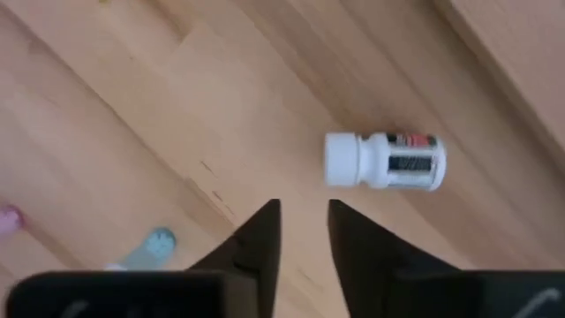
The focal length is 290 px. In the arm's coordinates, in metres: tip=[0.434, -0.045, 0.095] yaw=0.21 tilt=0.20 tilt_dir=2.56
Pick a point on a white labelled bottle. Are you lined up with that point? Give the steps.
White labelled bottle: at (387, 161)
Spot straight below the gripper: (313, 159)
Gap right in the picture ≈ 0.042 m
Gap up in the picture ≈ 0.006 m
Picture right, in the arm's axes = (cos(yaw), sin(yaw)) = (cos(0.21), sin(0.21)) = (0.978, 0.208)
Picture up, in the arm's axes = (-sin(yaw), cos(yaw)) = (-0.208, 0.978)
Move = gap right * picture right + gap up * picture up = 0.042 * (0.978, 0.208) + 0.006 * (-0.208, 0.978) = (0.040, 0.015) m
New position = tip + move = (0.434, -0.045) + (0.040, 0.015) = (0.474, -0.030) m
Length of the move = sqrt(0.040^2 + 0.015^2) = 0.043 m
Lined up (within 0.02 m)? 0.043 >= 0.02, so no
